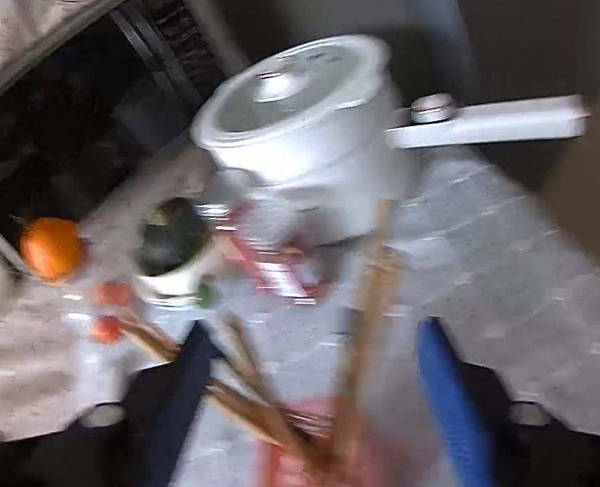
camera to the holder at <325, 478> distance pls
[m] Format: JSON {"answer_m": 0.261}
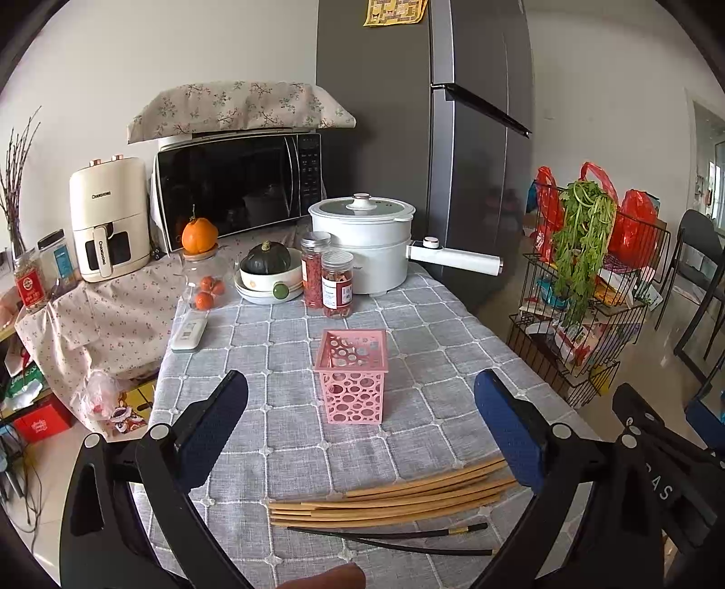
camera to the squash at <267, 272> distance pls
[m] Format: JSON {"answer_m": 0.550}
